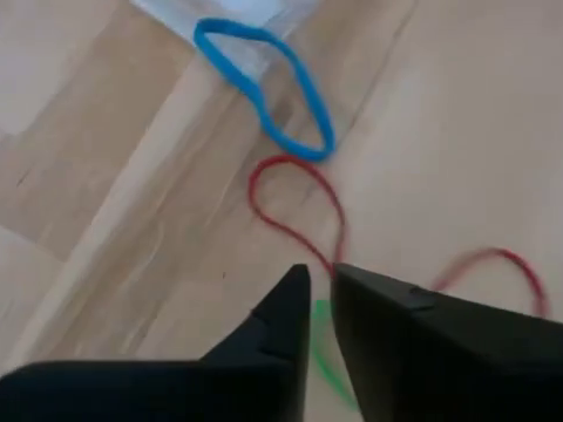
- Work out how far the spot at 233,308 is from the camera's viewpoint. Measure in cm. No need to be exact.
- The depth is 15 centimetres.
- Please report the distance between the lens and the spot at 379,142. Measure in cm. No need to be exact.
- 16 centimetres from the camera.
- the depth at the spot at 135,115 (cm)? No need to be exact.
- It's about 17 centimetres away.
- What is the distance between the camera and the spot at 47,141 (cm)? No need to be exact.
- Roughly 16 centimetres.
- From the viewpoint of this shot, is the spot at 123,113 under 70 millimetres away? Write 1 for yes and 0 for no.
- 0
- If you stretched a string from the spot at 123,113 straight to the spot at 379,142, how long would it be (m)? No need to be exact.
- 0.11 metres
